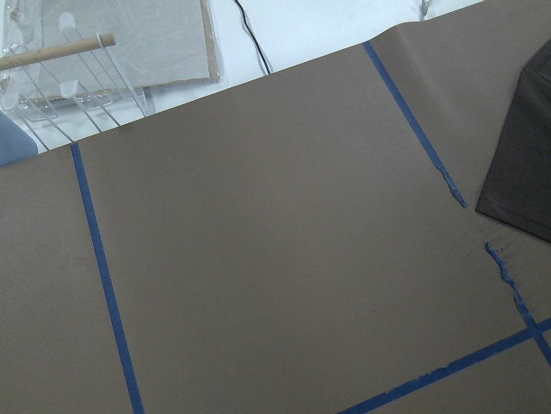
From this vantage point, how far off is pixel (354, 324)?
0.420 metres.
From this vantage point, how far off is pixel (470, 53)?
0.529 metres.
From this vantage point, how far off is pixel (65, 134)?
0.557 metres.
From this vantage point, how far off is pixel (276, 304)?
0.430 metres.
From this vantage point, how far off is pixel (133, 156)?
0.494 metres.
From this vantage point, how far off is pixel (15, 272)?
0.450 metres.
